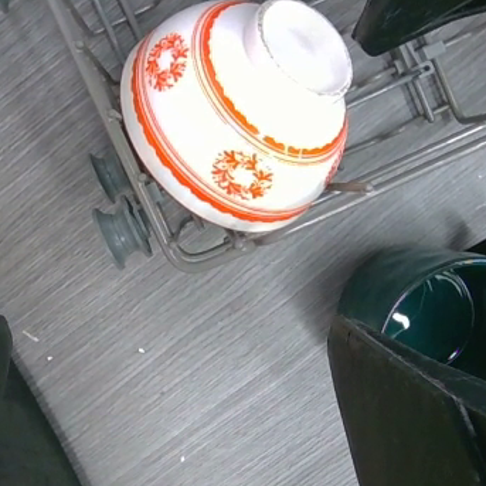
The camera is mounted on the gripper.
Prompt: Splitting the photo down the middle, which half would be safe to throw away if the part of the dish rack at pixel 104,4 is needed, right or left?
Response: right

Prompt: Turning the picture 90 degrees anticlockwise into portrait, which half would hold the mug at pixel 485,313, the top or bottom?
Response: top

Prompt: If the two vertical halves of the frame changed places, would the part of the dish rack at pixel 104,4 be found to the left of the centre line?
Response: no

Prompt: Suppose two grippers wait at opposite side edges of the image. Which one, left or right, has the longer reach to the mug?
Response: left

